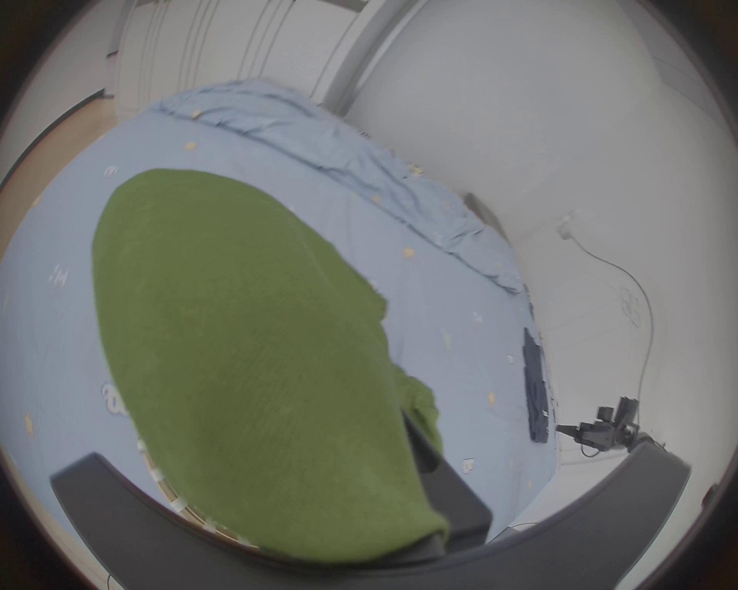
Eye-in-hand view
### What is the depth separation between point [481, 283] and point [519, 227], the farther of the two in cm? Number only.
61.0

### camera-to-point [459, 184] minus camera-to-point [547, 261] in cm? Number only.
39.1

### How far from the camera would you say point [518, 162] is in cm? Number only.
113.5

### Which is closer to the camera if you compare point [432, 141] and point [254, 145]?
point [254, 145]

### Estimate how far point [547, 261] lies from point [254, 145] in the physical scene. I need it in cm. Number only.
158.0

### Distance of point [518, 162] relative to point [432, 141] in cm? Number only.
71.5

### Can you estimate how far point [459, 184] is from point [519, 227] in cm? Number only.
59.8

